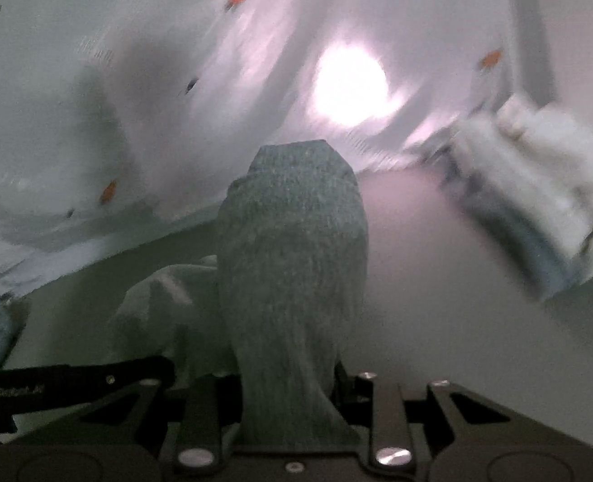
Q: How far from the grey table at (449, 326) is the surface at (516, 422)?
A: 0.290 m
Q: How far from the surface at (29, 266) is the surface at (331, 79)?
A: 0.917 m
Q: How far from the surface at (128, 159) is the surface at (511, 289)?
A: 0.692 m
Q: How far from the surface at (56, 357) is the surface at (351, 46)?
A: 0.772 m
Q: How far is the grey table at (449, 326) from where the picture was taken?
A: 0.321 m
